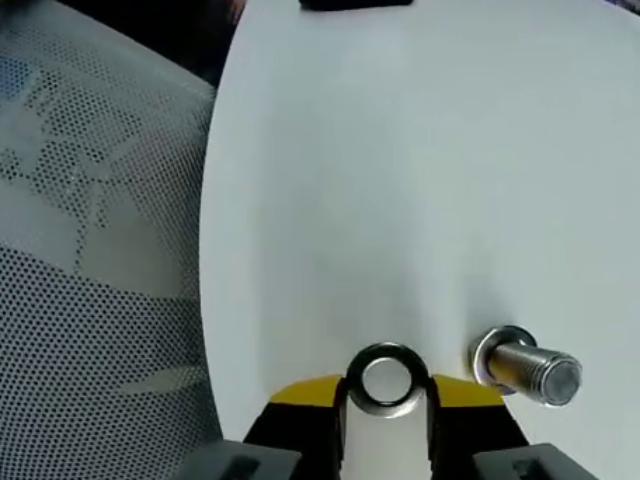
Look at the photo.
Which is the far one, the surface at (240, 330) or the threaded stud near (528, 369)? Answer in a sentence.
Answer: In this photo, of the surface at (240, 330) and the threaded stud near (528, 369), the more distant one is the surface at (240, 330).
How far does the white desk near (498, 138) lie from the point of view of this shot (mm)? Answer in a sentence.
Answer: The range from the camera to the white desk near (498, 138) is 155 mm.
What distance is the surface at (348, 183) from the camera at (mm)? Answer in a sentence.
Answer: The distance from the camera to the surface at (348, 183) is 169 mm.
